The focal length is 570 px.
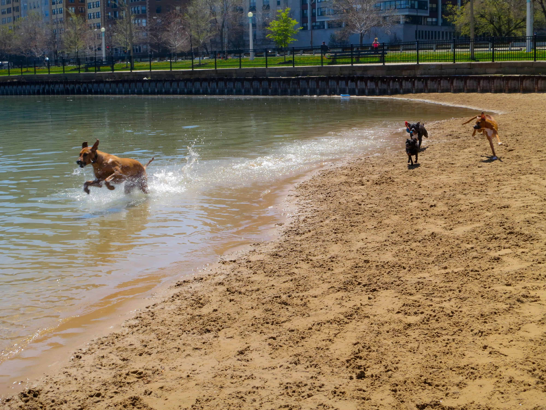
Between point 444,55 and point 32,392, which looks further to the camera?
point 444,55

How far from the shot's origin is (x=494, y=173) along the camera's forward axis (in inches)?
405

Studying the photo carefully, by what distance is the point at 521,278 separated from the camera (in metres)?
5.39

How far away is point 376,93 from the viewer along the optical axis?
39.2m

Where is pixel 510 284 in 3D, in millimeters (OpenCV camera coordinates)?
(2236, 743, 5309)

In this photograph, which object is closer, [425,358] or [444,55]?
[425,358]

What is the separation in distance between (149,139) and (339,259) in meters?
15.4

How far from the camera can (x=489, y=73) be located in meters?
35.1

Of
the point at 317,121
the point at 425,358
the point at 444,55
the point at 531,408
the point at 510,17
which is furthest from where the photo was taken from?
the point at 510,17

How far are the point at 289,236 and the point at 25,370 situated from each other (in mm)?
4207

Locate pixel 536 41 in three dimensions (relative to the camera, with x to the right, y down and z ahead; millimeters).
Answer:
(15772, -9807, 33875)

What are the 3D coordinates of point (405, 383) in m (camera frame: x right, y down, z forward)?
(0.94, 1.26, 3.98)

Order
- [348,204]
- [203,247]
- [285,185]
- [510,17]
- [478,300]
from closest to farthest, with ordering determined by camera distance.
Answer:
[478,300] → [203,247] → [348,204] → [285,185] → [510,17]

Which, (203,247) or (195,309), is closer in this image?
(195,309)

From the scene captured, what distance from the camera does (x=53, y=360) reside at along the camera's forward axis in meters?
4.84

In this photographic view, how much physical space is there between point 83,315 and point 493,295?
157 inches

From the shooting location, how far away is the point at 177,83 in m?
52.1

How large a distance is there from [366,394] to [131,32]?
72.3 metres

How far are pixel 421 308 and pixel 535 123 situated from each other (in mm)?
13734

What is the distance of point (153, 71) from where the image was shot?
5719cm

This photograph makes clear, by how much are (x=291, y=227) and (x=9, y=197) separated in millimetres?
6380

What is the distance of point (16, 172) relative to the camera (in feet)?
47.2

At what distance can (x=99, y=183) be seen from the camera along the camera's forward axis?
10.5 m
